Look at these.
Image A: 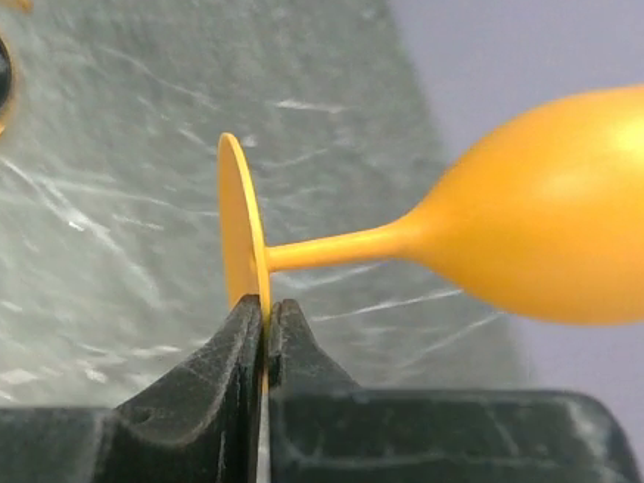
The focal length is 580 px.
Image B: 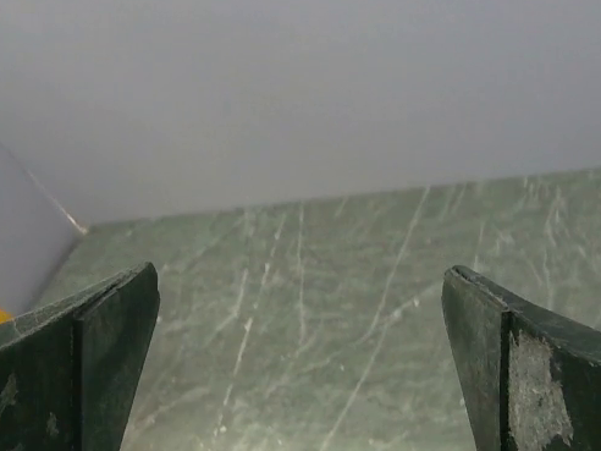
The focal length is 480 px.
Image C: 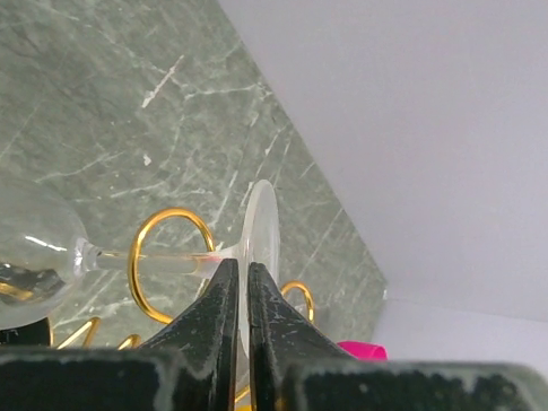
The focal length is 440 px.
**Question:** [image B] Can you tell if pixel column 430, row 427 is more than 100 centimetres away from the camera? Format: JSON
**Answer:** {"estimate": false}

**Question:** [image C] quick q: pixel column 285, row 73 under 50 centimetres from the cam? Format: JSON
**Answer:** {"estimate": false}

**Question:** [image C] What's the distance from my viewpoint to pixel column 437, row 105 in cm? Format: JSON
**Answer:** {"estimate_cm": 66.2}

